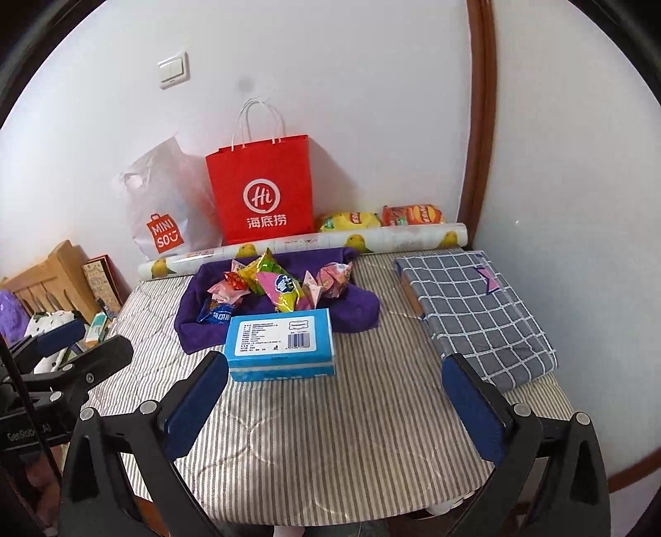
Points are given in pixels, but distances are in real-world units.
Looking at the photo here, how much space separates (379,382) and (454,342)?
0.129 meters

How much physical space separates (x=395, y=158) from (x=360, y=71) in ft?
0.839

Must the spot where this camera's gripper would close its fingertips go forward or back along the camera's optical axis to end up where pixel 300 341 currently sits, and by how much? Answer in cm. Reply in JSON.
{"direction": "forward", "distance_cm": 20.7}

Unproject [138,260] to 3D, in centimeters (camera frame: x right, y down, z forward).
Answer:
(-68.8, -7.1, 69.2)

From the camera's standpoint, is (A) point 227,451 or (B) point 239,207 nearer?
(A) point 227,451

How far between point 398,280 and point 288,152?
0.355 metres

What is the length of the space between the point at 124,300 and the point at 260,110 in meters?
0.895

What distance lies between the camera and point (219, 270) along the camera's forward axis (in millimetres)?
542

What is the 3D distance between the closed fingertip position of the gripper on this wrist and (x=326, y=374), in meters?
0.241

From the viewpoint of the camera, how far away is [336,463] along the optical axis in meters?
0.253

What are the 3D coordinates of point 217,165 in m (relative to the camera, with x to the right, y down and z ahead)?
(-0.253, -0.249, 0.466)

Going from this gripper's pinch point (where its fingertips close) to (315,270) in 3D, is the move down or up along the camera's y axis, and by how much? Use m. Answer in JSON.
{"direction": "up", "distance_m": 0.058}

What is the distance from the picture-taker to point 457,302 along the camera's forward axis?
16.71 inches

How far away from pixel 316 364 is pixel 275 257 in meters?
0.297

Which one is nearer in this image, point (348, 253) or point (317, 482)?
point (317, 482)

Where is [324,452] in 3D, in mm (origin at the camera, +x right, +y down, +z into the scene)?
(-14, 214, 264)

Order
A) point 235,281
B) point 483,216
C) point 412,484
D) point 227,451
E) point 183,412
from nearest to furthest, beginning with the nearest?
point 183,412, point 412,484, point 227,451, point 235,281, point 483,216

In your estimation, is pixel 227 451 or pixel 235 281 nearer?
pixel 227 451

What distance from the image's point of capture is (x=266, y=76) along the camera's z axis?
434 mm

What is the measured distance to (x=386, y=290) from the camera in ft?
1.651

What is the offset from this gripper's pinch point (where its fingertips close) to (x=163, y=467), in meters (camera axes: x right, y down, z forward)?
(-0.045, 0.012, -0.089)

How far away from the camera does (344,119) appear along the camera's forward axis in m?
0.533

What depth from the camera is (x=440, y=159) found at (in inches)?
24.25

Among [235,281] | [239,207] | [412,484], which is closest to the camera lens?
[412,484]

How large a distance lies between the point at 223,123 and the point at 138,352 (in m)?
0.550

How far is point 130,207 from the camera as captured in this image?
44.5 centimetres

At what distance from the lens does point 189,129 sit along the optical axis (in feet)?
1.576
